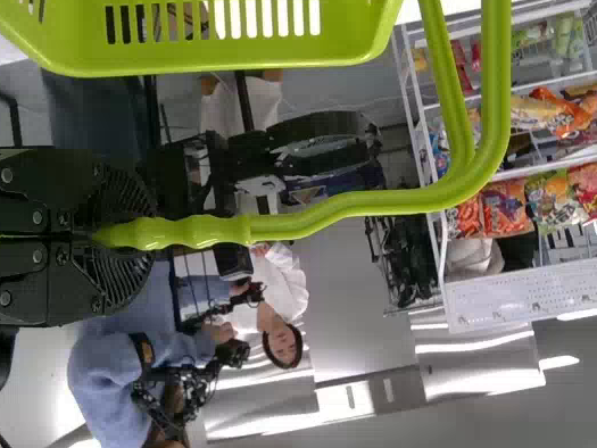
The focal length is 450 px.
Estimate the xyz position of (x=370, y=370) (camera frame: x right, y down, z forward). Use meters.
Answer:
(0.624, 1.276, 3.870)

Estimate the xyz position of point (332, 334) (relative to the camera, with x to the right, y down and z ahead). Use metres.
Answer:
(0.300, 0.980, 3.926)

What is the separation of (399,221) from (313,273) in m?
1.040

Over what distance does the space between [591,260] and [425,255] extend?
1.692m

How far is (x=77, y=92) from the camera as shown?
110.3 cm

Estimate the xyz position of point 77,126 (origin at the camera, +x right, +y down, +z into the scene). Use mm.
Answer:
(-546, -241, 1097)

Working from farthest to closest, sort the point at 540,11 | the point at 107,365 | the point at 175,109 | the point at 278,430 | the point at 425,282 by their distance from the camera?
the point at 278,430
the point at 425,282
the point at 175,109
the point at 540,11
the point at 107,365

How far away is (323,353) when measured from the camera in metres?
3.914

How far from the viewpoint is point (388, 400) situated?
148.73 inches

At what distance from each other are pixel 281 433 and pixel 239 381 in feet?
2.706

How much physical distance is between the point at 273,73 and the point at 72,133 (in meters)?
1.565

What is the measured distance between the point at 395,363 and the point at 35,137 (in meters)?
3.233

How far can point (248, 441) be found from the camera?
410.9 cm

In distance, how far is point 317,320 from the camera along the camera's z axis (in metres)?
3.941

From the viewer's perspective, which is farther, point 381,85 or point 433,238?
point 381,85

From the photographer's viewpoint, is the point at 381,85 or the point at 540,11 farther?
the point at 381,85

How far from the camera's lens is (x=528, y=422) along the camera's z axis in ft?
12.005

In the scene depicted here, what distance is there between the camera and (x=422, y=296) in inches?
131.77

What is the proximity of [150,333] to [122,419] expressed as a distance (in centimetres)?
20.4

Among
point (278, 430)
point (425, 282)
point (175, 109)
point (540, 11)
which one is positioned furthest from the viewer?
point (278, 430)

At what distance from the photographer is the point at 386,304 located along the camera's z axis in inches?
154.83

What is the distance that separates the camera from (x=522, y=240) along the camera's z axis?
331.5cm
